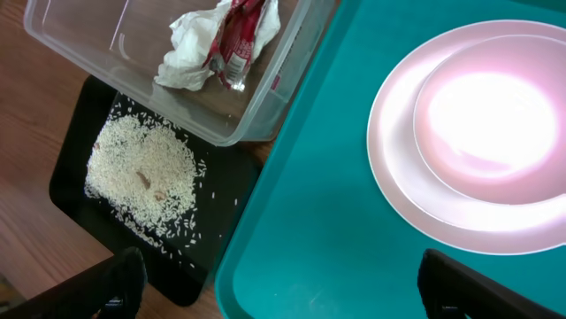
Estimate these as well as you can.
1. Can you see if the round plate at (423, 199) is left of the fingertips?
no
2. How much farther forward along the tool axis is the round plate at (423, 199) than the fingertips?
14 cm
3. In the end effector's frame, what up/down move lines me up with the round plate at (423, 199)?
7 cm down
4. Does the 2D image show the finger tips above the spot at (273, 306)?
yes
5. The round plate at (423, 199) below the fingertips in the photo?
no
